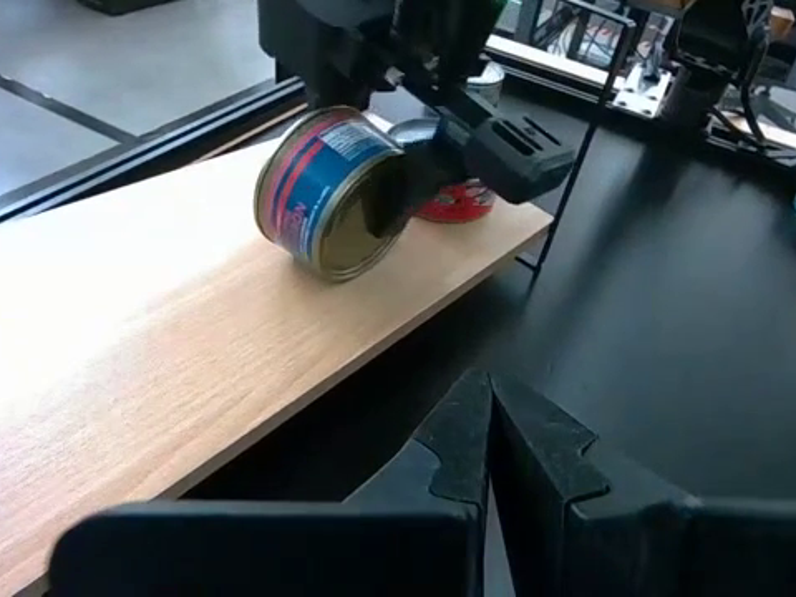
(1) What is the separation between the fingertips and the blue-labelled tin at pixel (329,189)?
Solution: I estimate 18.3 cm.
